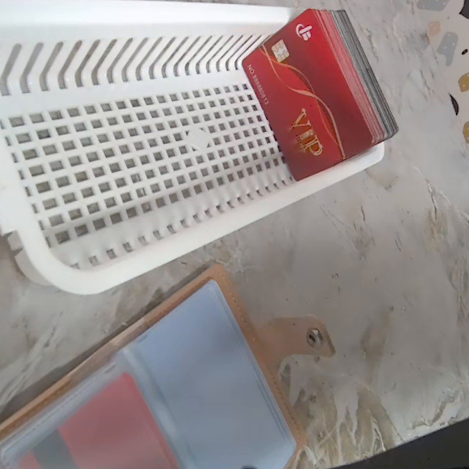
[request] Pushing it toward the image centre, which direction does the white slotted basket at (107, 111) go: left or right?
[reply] right
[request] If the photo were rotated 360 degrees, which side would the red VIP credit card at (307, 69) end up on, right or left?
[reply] right
